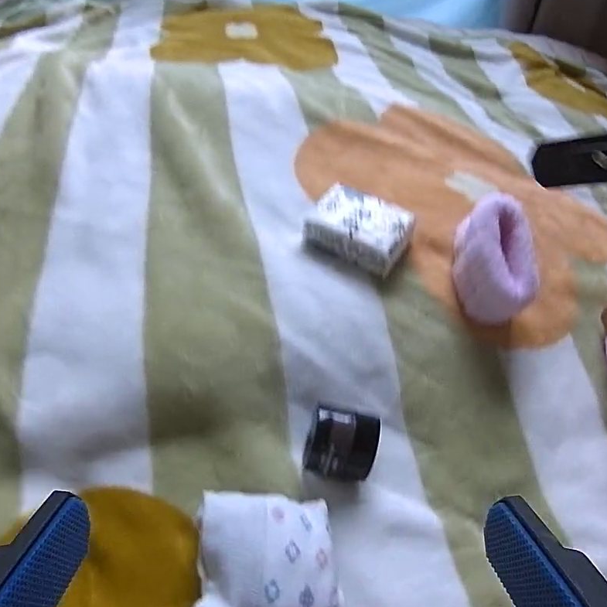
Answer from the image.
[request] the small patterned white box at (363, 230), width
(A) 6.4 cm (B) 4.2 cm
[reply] A
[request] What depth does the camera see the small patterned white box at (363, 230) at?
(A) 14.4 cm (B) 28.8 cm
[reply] B
